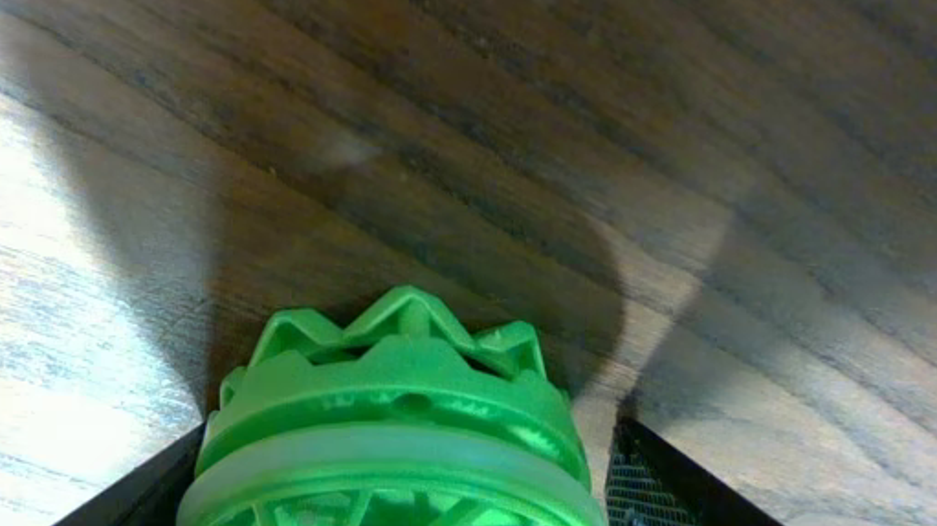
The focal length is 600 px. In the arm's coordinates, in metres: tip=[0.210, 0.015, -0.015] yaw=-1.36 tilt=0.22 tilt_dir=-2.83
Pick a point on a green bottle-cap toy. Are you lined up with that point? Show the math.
Green bottle-cap toy: at (391, 460)
Spot straight below the gripper: (407, 440)
Gap right in the picture ≈ -0.002 m
Gap up in the picture ≈ 0.030 m (measured in the arm's xy plane; from this camera angle, the point appears below the landing spot)
Picture right, in the arm's axes = (cos(yaw), sin(yaw)) = (cos(-1.36), sin(-1.36)) = (0.209, -0.978)
Picture up, in the arm's axes = (-sin(yaw), cos(yaw)) = (0.978, 0.209)
Move = gap right × picture right + gap up × picture up = -0.002 × (0.209, -0.978) + 0.030 × (0.978, 0.209) = (0.029, 0.008) m
Goal = tip + move = (0.210, 0.015) + (0.029, 0.008) = (0.239, 0.023) m
Length of the move = √(0.029² + 0.008²) = 0.030 m
Lined up (within 0.02 m)? 0.030 ≥ 0.02, so no
